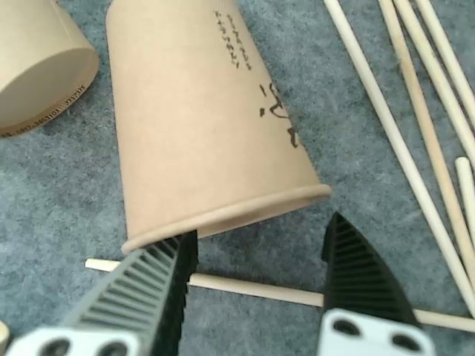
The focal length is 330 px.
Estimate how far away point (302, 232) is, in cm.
16.7
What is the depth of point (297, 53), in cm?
16.9
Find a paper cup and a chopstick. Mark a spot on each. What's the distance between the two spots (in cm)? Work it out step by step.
Paper cup: at (194, 126), depth ~ 10.1 cm
Chopstick: at (252, 290), depth ~ 16.0 cm
Offset across the image ~ 7.2 cm
Depth offset = 16.0 - 10.1 = 5.9 cm
Straight-line distance = sqrt(offset across the image**2 + depth offset**2) = sqrt(7.2**2 + 5.9**2) = 9.3 cm
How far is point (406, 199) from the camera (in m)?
0.170
